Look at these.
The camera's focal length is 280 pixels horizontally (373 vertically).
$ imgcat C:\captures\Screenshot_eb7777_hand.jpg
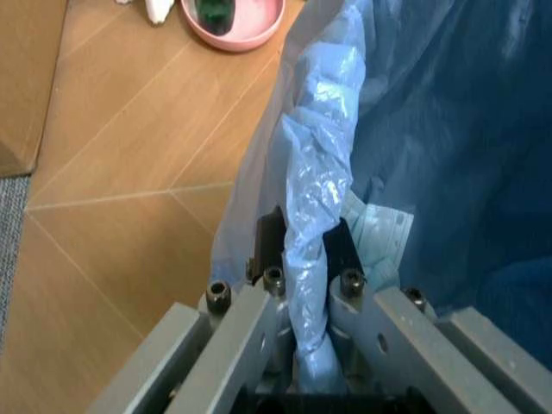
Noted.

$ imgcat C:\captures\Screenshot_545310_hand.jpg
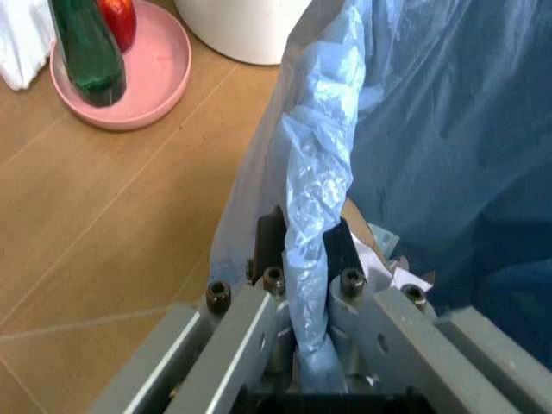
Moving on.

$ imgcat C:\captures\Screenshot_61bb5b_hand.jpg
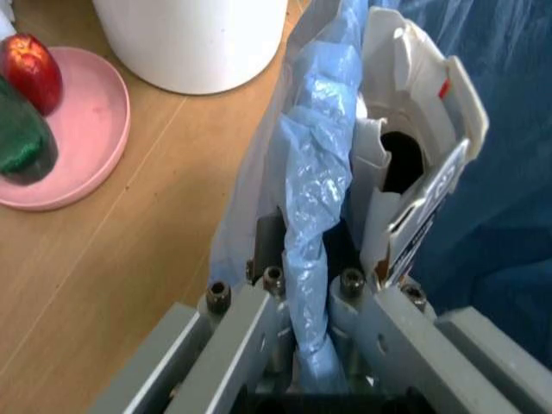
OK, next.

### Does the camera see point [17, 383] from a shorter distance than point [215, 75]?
yes

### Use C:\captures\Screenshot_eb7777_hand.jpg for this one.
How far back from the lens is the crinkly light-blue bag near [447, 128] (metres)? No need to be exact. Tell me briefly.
0.21 meters, roughly.

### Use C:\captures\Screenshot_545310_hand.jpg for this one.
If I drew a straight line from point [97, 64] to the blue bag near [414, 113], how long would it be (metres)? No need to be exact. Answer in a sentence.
That's roughly 0.42 meters.

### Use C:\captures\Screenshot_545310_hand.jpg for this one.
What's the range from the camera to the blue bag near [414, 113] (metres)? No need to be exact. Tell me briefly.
Around 0.20 meters.

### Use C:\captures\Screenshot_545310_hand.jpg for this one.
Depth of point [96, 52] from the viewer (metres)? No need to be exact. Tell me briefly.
Maybe 0.39 meters.

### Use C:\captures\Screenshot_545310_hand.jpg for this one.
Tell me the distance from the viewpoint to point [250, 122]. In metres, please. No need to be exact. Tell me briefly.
0.48 meters.

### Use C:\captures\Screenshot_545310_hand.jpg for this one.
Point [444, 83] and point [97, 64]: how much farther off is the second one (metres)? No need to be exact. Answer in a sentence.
Point [97, 64] is 0.21 meters farther back.

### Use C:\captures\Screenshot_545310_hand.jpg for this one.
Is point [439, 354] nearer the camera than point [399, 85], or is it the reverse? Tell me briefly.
Point [439, 354].

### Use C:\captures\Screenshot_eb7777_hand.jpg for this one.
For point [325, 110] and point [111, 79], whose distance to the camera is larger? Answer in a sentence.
The farther one is point [111, 79].

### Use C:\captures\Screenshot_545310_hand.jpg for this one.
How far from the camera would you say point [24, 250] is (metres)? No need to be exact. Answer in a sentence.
Its depth is about 0.35 meters.

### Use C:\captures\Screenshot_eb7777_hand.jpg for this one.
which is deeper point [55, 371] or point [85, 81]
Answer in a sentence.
Point [85, 81] is farther.

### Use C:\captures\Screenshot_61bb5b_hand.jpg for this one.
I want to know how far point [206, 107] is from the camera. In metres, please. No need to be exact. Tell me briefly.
About 0.47 meters from the camera.

